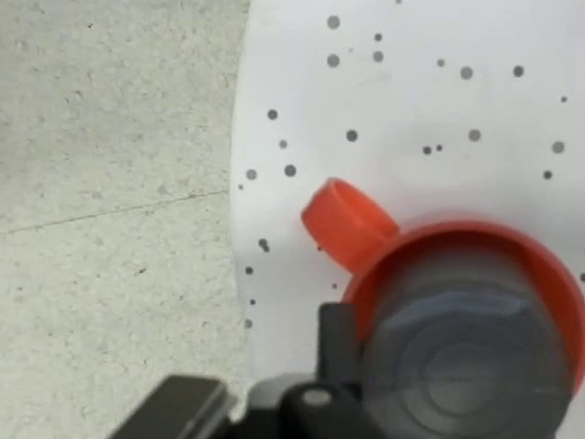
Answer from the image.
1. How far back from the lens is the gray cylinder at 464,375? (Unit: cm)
15.0 cm
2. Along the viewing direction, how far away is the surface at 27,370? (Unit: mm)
880 mm
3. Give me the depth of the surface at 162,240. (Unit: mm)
817 mm
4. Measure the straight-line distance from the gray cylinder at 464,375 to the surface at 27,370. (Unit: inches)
31.7 in
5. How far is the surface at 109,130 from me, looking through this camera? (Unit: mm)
801 mm
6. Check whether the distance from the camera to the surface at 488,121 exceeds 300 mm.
no
